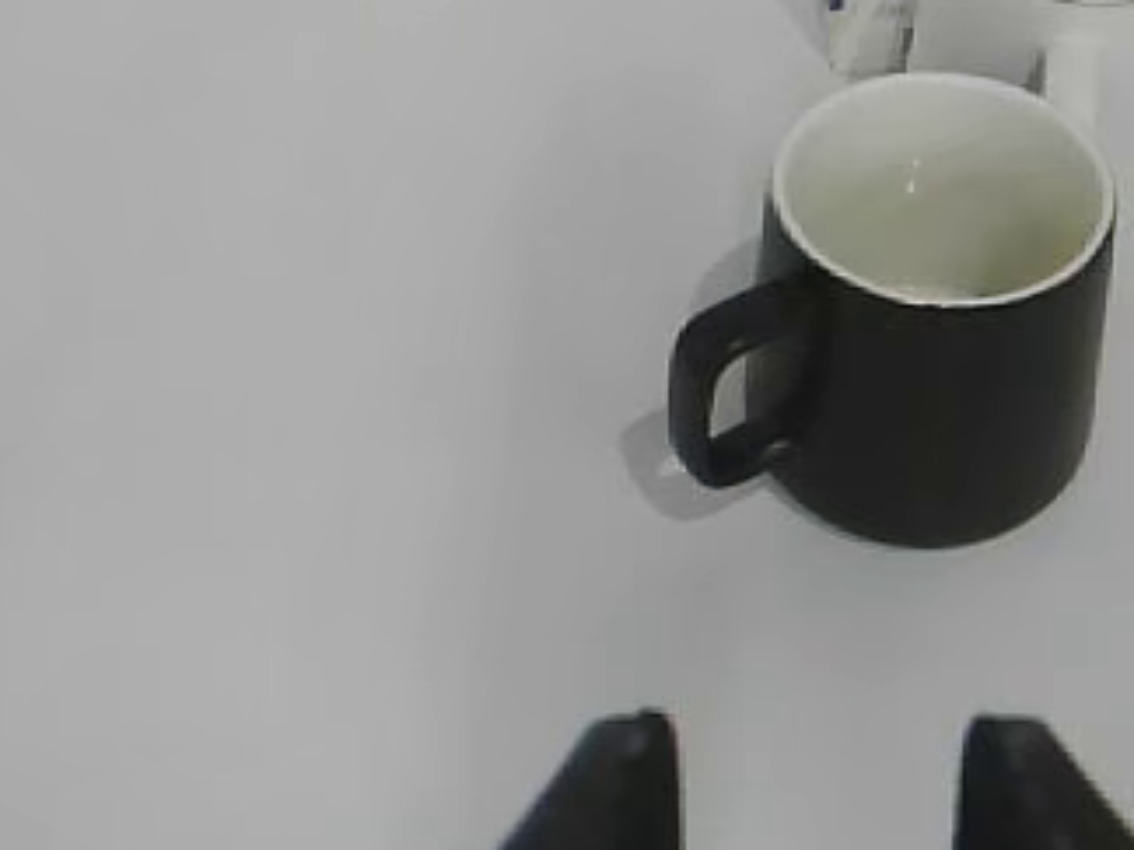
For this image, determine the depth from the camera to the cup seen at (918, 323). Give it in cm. 36.9 centimeters
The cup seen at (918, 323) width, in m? 0.082 meters
